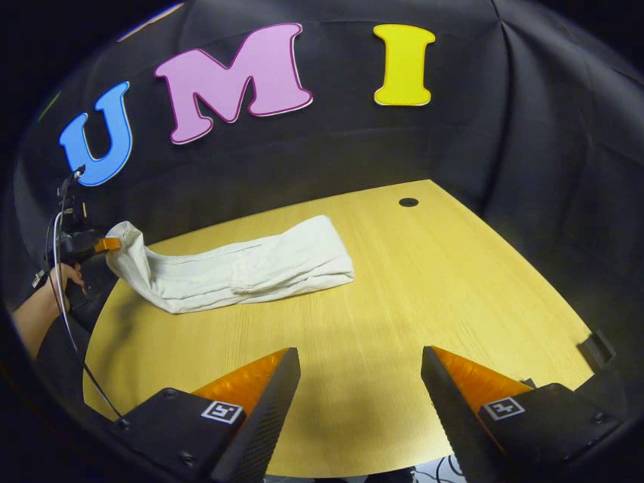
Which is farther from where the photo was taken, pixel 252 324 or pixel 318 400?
pixel 252 324

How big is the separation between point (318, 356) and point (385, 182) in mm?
618

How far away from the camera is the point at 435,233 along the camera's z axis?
51.2cm

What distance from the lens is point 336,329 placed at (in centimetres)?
36.7

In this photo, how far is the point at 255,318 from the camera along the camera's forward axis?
0.419 m

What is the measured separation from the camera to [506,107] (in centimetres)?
47.6

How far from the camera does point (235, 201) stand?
2.296ft

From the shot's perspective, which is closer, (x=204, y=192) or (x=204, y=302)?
(x=204, y=302)

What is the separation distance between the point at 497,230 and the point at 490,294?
51.6 centimetres

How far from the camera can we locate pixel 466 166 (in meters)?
0.676

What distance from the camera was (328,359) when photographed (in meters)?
0.322

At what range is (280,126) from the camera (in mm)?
546

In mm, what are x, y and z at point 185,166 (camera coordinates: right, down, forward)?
(-387, -236, 567)

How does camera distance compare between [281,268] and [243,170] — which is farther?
[243,170]

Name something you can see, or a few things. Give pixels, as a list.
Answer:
- pale trousers [236,274]

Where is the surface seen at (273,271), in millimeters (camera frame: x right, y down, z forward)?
(-92, 62, 439)

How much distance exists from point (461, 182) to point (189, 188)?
2.914 ft

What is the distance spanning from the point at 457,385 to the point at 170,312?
58.1 cm
